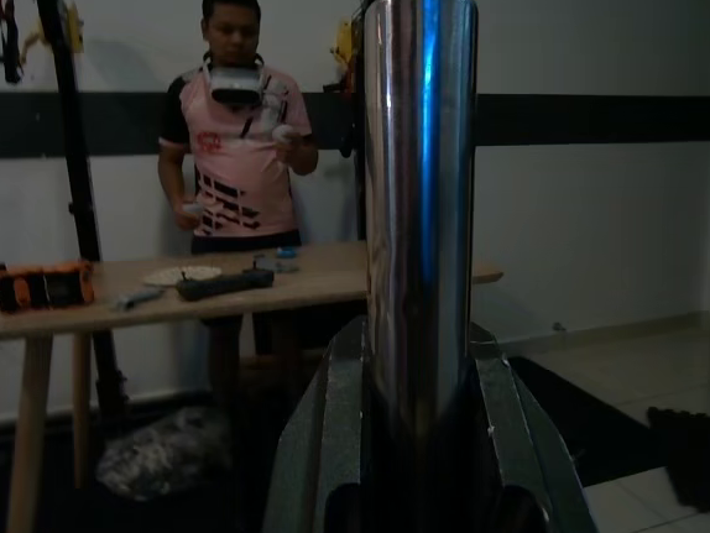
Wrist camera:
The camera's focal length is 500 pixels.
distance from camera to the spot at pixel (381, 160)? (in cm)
7.4 cm
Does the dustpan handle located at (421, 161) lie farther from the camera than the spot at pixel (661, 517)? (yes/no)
no
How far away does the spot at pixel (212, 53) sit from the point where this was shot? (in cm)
136.6 cm
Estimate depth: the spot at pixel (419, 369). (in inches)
2.9 in
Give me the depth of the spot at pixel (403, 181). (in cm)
7.3 cm
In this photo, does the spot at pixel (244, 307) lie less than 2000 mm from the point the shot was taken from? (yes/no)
yes
